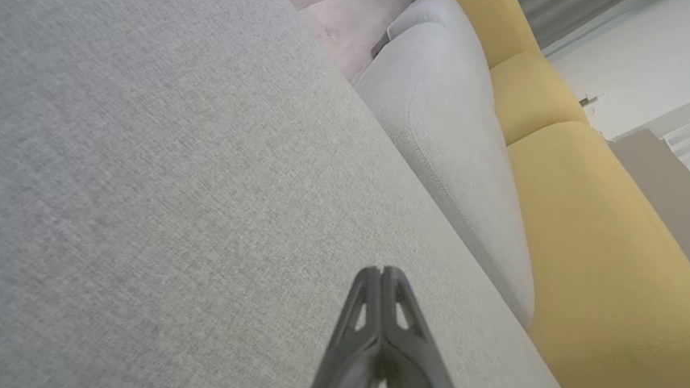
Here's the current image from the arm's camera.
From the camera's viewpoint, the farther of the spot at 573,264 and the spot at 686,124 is the spot at 686,124.
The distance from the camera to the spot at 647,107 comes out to 180.8cm.
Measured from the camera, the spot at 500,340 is 39.7cm away.
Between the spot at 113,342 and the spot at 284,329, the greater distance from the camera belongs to the spot at 284,329.
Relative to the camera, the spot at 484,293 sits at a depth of 43.8cm.
